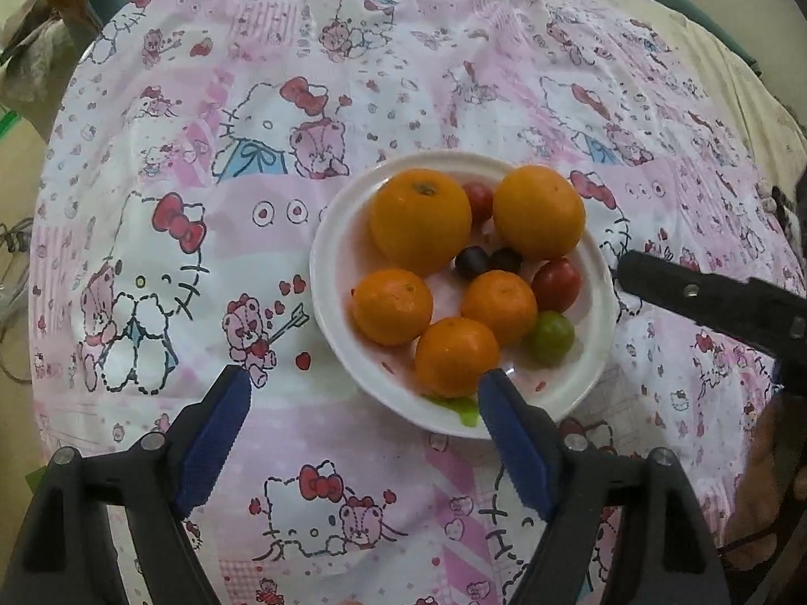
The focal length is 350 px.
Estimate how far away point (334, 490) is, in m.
0.158
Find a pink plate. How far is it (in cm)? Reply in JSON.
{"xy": [344, 253], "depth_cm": 20.8}
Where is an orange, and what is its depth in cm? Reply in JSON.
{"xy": [418, 215], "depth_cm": 18.2}
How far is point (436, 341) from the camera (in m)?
0.163
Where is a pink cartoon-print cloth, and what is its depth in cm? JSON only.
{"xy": [263, 77], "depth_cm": 29.0}
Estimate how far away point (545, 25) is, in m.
0.333
